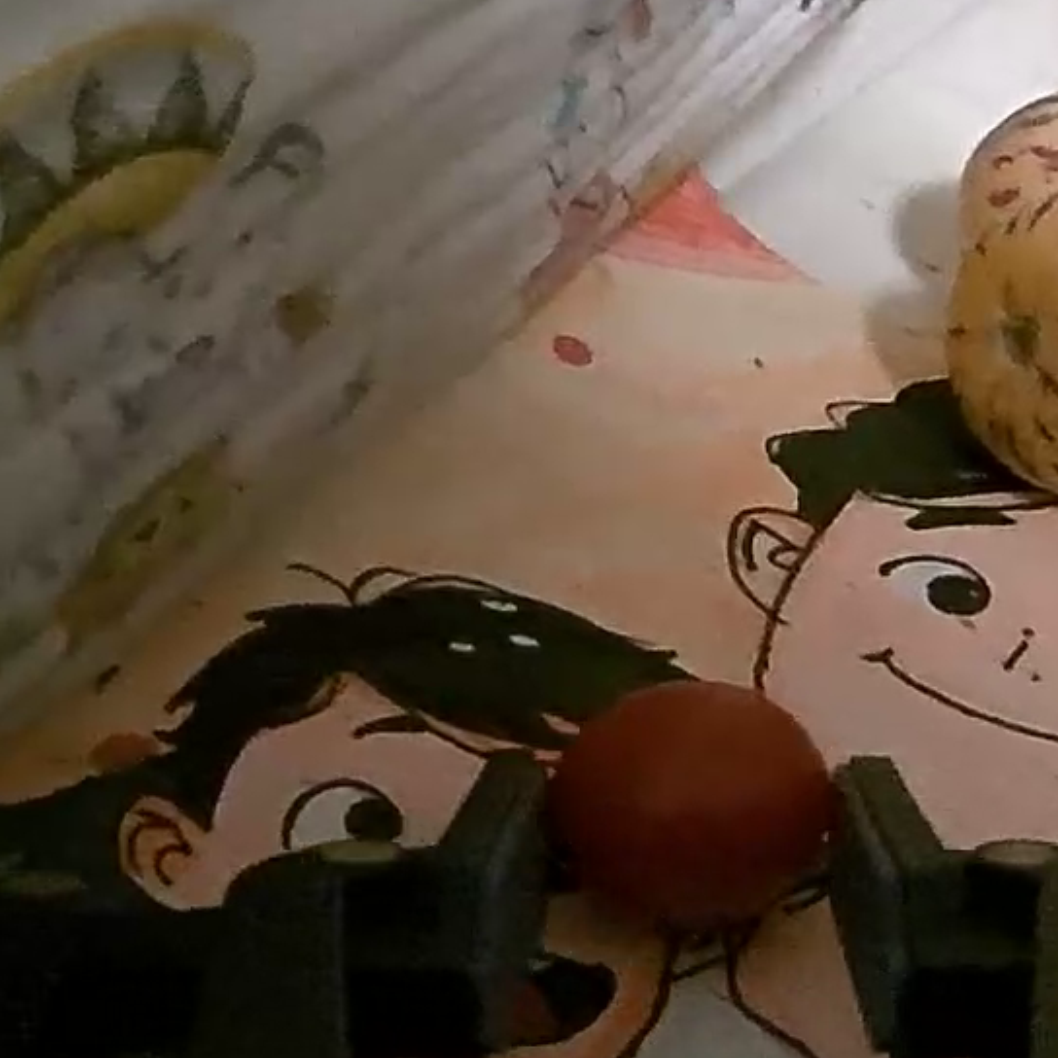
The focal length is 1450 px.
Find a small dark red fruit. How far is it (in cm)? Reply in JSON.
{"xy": [689, 798], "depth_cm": 15.4}
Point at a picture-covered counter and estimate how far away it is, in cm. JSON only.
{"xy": [987, 658], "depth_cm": 21.4}
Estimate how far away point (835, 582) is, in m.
0.224
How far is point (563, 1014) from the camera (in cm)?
15.4
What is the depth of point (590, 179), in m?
0.221
